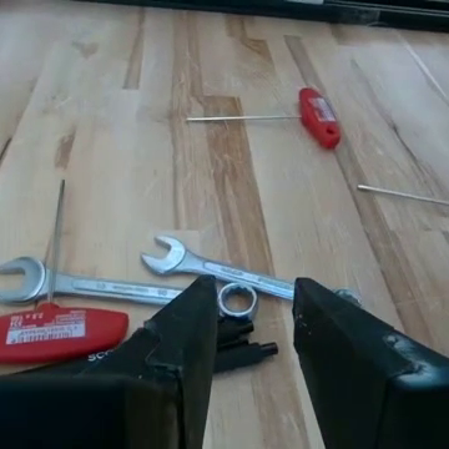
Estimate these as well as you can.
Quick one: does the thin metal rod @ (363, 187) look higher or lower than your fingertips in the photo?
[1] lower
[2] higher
2
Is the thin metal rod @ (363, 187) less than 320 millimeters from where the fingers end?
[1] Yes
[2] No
1
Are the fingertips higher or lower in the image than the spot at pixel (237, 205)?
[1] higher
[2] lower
2
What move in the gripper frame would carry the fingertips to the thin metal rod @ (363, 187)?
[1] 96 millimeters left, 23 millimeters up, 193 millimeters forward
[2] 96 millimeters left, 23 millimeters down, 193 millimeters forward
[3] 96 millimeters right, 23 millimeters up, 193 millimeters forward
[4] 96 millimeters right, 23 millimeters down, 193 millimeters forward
4
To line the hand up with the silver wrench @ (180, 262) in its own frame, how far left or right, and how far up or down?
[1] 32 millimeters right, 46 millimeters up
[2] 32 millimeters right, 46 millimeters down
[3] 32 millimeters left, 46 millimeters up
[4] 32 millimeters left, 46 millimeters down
4
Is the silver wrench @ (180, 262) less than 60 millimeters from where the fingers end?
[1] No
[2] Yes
1
